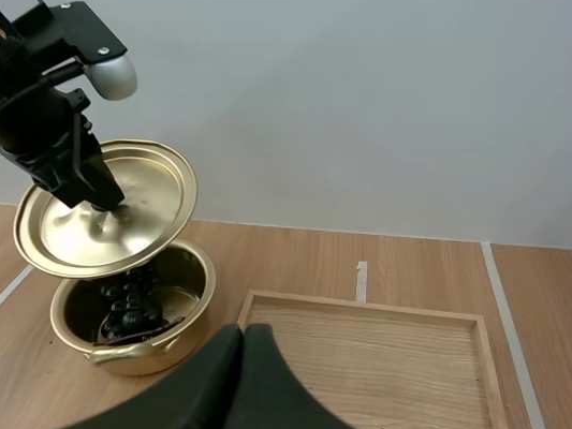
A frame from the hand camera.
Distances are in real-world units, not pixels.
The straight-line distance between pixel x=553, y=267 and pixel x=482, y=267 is 8.9 cm.
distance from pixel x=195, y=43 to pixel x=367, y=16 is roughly 18.9 cm
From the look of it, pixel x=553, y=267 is 52.1 cm from the camera.
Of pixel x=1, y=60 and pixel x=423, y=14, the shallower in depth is pixel x=1, y=60.
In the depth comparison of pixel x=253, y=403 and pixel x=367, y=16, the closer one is pixel x=253, y=403.
